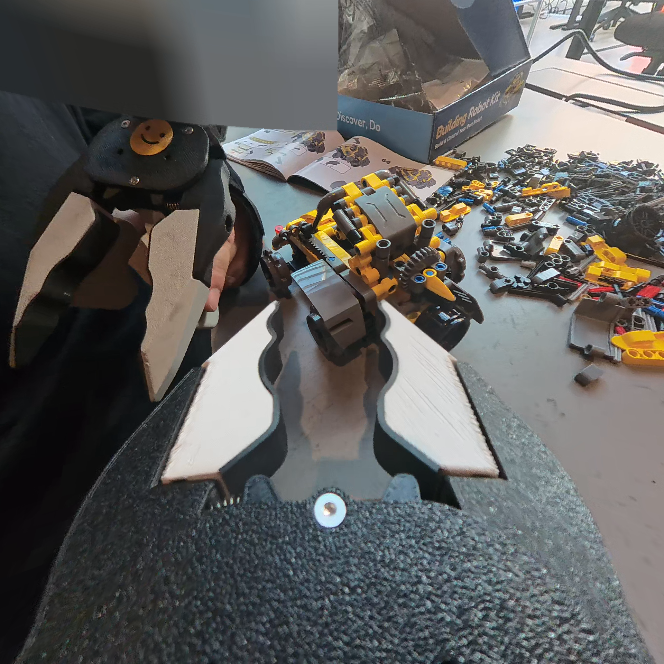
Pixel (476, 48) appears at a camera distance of 32.0 centimetres.
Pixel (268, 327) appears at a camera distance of 11.3 centimetres.
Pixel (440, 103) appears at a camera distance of 34.4 centimetres.
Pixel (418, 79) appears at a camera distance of 34.2 centimetres.
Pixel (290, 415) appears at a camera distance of 18.4 centimetres.
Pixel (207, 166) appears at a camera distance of 15.8 centimetres.
